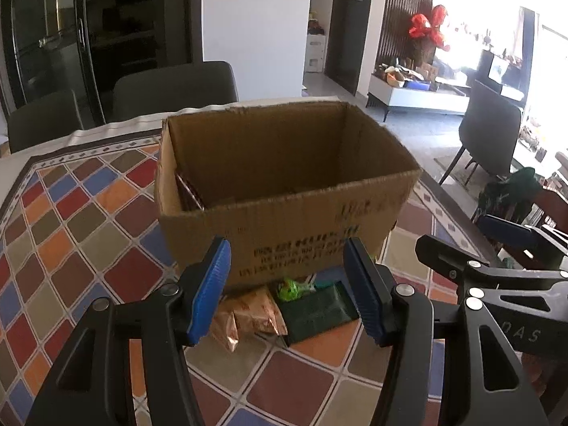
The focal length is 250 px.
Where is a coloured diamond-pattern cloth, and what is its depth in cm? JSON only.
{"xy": [78, 237], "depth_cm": 27.8}
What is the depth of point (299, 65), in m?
1.398
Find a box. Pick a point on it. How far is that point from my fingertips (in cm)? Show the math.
Where the fingertips would meet: pixel (286, 243), depth ≈ 13.1 cm
Box: pixel (288, 180), depth ≈ 36.1 cm
Forward = object depth - fingertip depth = 36.1 - 13.1 = 23.0 cm
Right of the fingertips ≈ 0.3 cm
Down from the fingertips ≈ -3.3 cm
Distance = sqrt(forward^2 + right^2 + down^2) = sqrt(23.0^2 + 0.3^2 + (-3.3)^2) = 23.2 cm
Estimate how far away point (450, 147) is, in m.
2.078
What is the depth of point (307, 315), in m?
0.231
